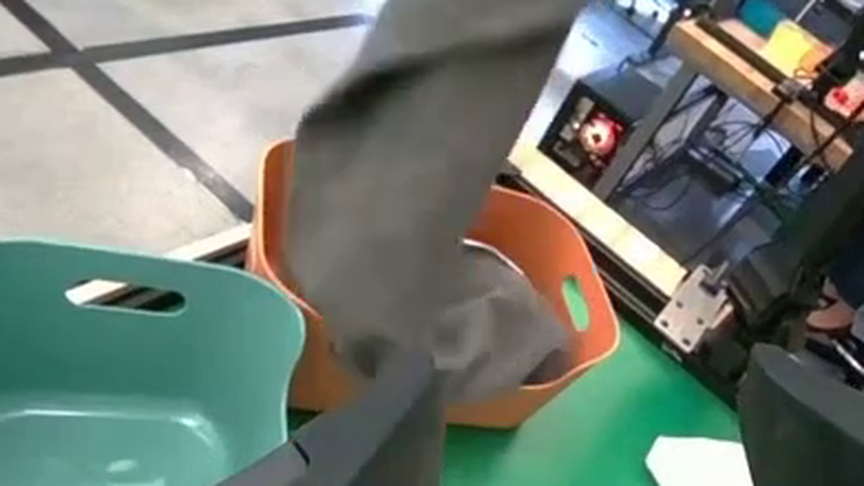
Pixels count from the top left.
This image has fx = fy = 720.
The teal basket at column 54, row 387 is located 44 centimeters from the end effector's fingertips.
